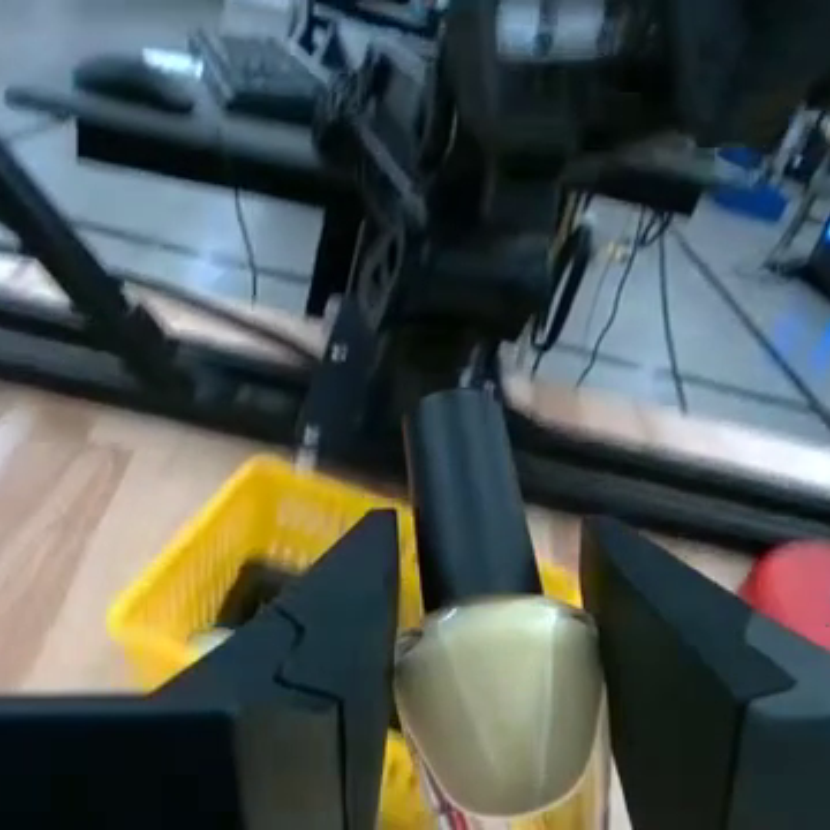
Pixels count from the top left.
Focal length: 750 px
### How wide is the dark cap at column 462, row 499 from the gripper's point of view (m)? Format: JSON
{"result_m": 0.015}

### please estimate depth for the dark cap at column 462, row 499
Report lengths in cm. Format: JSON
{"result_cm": 10.2}

